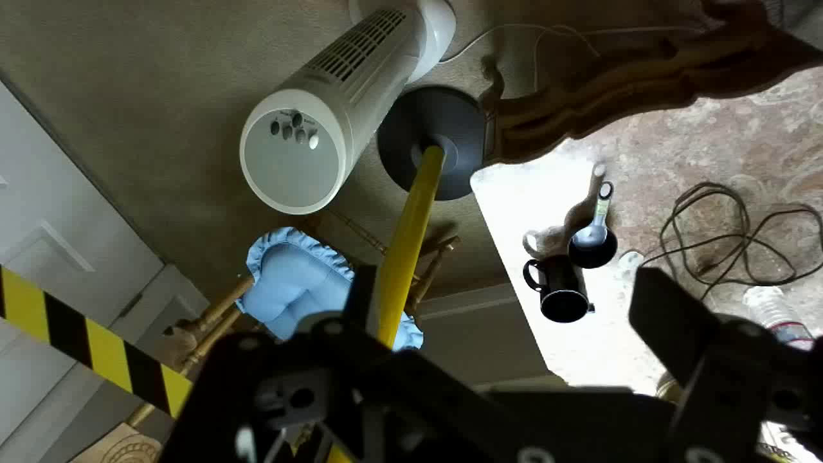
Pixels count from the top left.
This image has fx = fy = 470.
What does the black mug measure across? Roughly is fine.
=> 3 inches.
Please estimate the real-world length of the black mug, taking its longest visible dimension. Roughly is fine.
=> 5 inches.
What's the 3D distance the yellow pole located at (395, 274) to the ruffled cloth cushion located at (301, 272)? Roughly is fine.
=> 14 inches.
